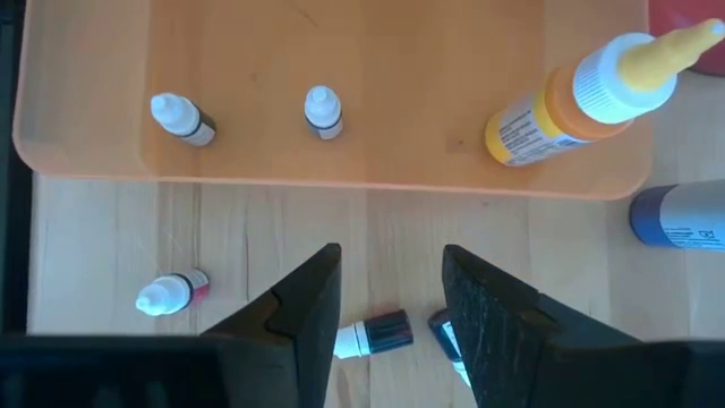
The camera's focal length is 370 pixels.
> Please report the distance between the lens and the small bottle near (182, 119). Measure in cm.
roughly 16.9 centimetres
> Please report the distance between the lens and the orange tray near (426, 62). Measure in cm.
roughly 21.5 centimetres
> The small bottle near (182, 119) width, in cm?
roughly 1.7 centimetres
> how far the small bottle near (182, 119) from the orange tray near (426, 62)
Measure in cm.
roughly 13.6 centimetres
